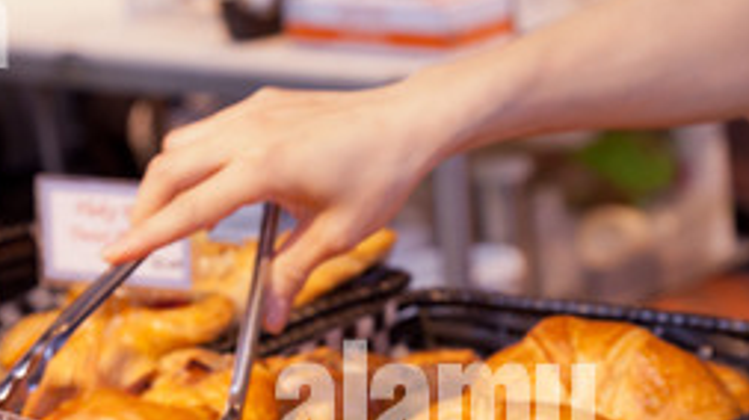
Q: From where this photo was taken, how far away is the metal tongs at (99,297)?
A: 112.6 centimetres
